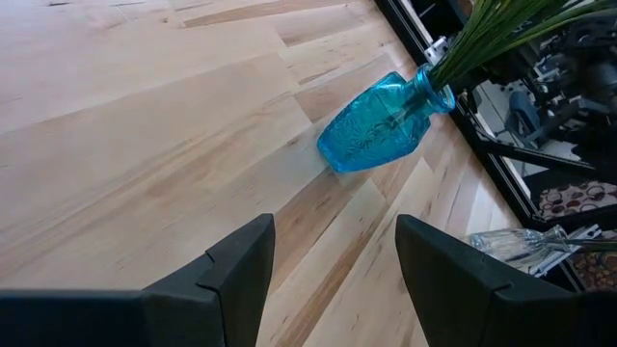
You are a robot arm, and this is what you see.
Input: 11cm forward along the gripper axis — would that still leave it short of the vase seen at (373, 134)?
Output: Yes
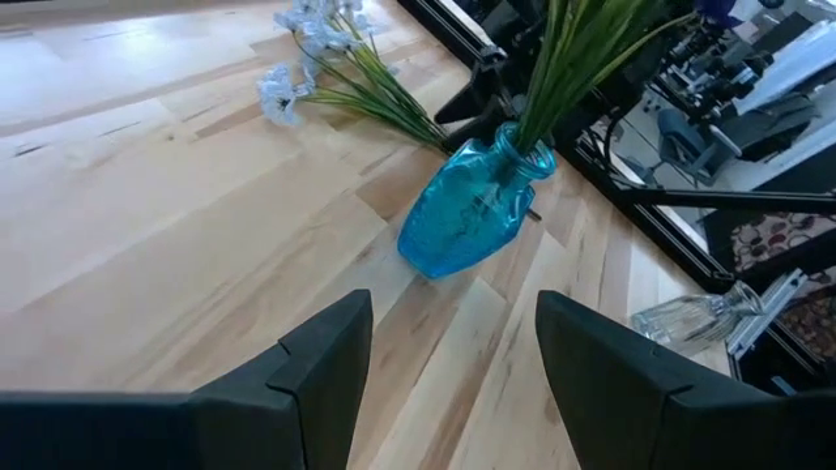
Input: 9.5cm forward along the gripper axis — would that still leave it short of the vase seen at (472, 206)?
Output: Yes
